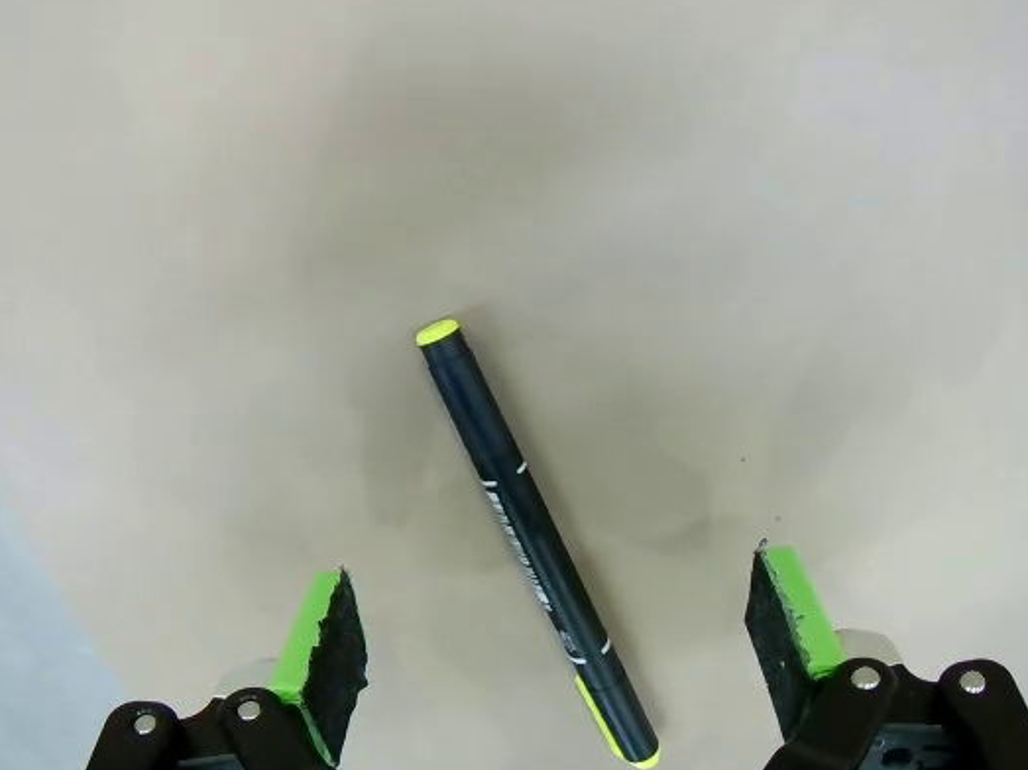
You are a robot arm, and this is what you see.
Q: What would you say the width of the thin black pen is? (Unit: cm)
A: 1.1 cm
